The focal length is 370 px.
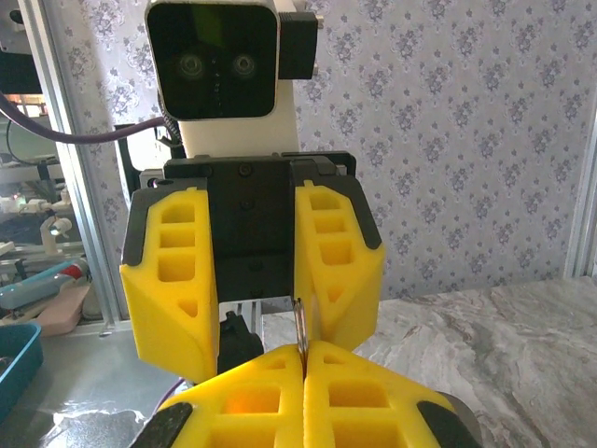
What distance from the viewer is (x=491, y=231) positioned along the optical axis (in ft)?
2.595

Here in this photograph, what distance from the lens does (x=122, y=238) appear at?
710 millimetres

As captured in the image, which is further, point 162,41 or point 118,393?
point 118,393

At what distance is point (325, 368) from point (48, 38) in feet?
2.384

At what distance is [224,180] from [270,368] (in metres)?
0.091

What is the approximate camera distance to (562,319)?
0.635 metres

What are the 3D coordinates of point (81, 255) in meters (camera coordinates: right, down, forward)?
(-0.646, 0.091, 1.070)

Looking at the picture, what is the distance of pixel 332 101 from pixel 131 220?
2.003ft

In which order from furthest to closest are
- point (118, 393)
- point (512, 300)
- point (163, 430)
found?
point (512, 300)
point (118, 393)
point (163, 430)

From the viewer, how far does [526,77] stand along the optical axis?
70.2 cm

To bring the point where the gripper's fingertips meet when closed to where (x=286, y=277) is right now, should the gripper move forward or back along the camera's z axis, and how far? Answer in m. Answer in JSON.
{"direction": "forward", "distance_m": 0.079}

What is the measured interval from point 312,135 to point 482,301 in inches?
18.17

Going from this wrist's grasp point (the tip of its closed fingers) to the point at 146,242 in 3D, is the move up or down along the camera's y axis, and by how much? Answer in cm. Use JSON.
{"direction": "up", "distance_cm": 3.0}

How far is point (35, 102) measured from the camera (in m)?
0.751

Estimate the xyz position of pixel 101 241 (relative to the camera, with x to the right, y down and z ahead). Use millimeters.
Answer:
(-379, 32, 692)

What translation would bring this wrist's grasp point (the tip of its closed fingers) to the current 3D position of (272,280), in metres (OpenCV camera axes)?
(-0.014, -0.009, 0.078)

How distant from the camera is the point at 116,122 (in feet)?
2.120

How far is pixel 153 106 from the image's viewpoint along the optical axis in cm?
64.5

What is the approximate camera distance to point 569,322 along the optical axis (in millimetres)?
628

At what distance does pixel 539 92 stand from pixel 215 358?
846 millimetres

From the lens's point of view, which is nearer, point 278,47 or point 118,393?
point 278,47

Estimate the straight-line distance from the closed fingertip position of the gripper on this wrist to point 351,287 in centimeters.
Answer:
2.5

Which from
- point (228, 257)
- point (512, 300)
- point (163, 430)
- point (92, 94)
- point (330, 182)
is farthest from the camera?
point (512, 300)

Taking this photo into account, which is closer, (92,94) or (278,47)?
(278,47)

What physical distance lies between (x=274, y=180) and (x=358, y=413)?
0.357 feet

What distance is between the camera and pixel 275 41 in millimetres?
128

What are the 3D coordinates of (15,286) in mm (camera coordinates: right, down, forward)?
(-625, 136, 793)
